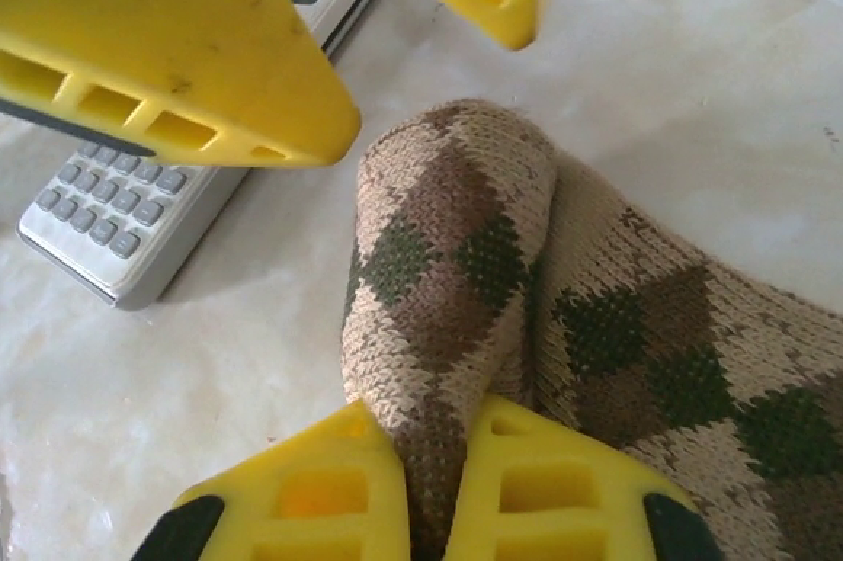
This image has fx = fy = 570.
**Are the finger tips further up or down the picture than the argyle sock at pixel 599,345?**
The finger tips are further down in the picture.

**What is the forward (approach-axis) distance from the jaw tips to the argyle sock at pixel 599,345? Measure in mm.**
13 mm ahead.

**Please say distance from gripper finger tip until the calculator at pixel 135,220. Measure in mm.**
Around 120 mm to the calculator at pixel 135,220.

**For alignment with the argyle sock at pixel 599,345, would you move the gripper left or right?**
From what I can see, right.

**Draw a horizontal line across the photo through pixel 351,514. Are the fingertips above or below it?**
The fingertips appear above pixel 351,514 in the photo.

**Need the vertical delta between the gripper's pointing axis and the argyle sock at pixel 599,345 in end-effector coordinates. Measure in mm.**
Should be 7 mm up.

